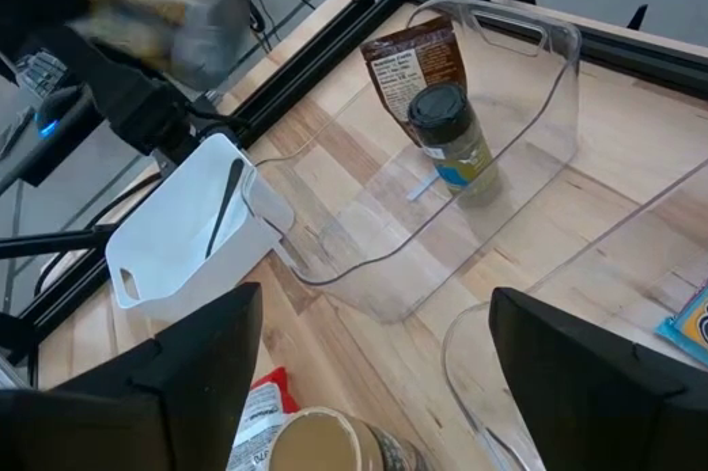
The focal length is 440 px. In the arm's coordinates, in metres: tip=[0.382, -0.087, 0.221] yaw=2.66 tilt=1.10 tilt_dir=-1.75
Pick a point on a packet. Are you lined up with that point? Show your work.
Packet: pixel (413, 61)
Spot straight below the gripper: (545, 460)
Error right in the image ≈ -0.009 m
Error up in the image ≈ 0.283 m
Image right, in the arm's axes = (cos(yaw), sin(yaw)) = (cos(2.66), sin(2.66)) = (-0.886, 0.463)
Image up, in the arm's axes = (-sin(yaw), cos(yaw)) = (-0.463, -0.886)
Move = error right * image right + error up * image up = -0.009 * (-0.886, 0.463) + 0.283 * (-0.463, -0.886) = (-0.123, -0.255) m
New position = tip + move = (0.382, -0.087) + (-0.123, -0.255) = (0.259, -0.342) m
Length of the move = sqrt((-0.123)^2 + (-0.255)^2) = 0.283 m
Lined up (within 0.02 m)? 0.283 >= 0.02, so no
